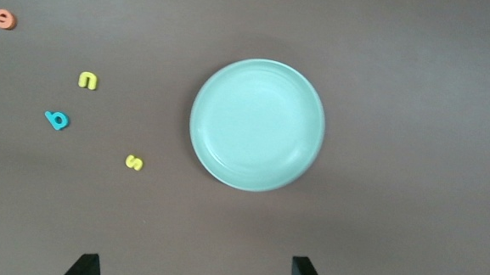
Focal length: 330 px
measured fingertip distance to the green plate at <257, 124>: 36.2 cm
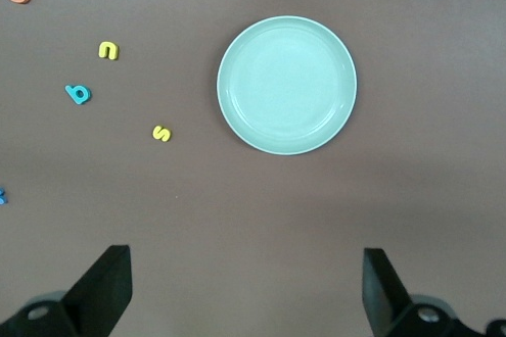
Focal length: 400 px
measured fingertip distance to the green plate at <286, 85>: 42.9 cm
